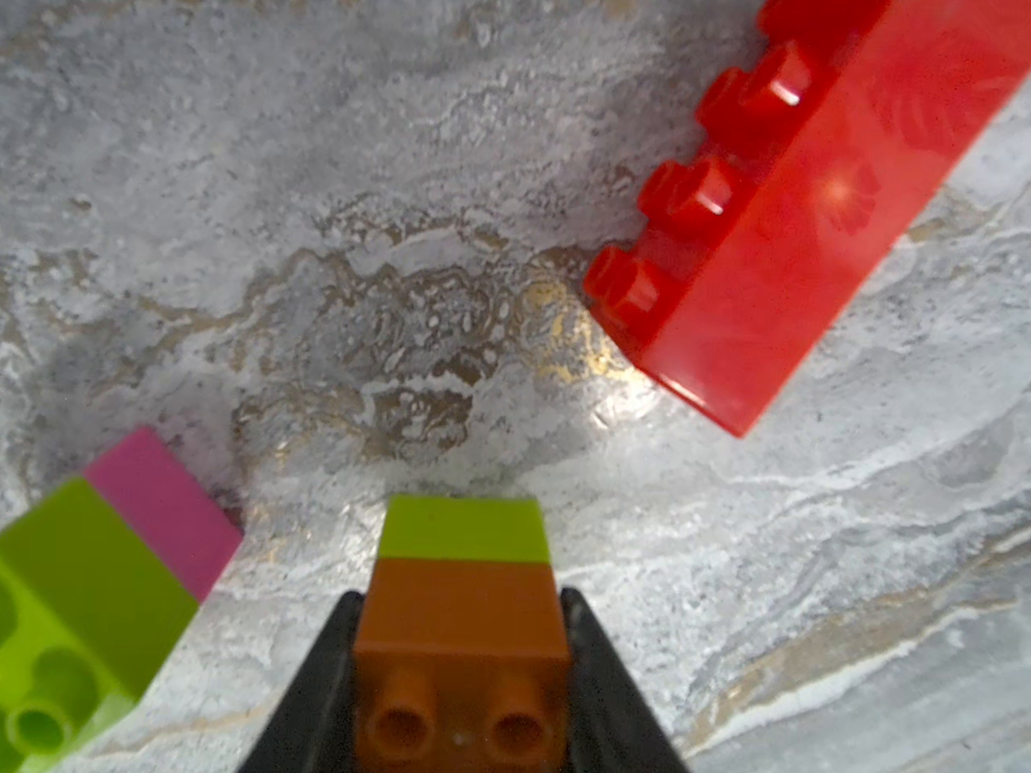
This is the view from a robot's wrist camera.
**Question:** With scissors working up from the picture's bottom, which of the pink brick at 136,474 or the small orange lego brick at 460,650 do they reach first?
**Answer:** The small orange lego brick

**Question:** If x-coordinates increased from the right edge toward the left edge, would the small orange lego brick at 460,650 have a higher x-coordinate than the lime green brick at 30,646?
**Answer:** No

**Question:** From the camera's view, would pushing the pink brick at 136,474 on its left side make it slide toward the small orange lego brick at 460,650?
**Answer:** Yes

